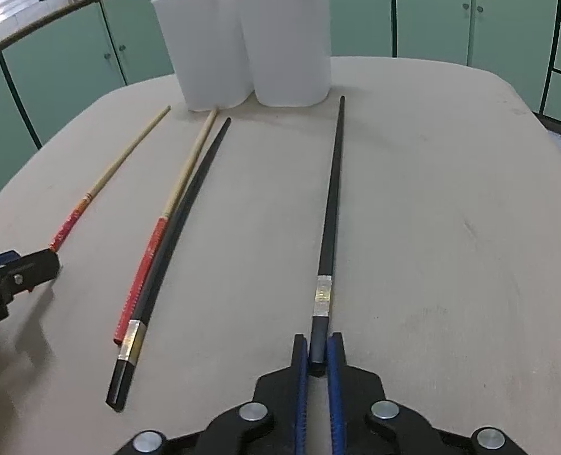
deeper object, the point at [554, 36] vs the long black chopstick seen at [329, 212]: the point at [554, 36]
the red-handled bamboo chopstick seen at [160, 233] observed depth: 18.6 centimeters
viewer distance to the point at [445, 403]: 9.7 centimeters
